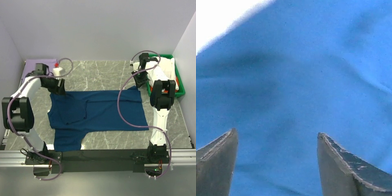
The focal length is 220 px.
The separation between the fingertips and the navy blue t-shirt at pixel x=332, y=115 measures 13.2 centimetres.
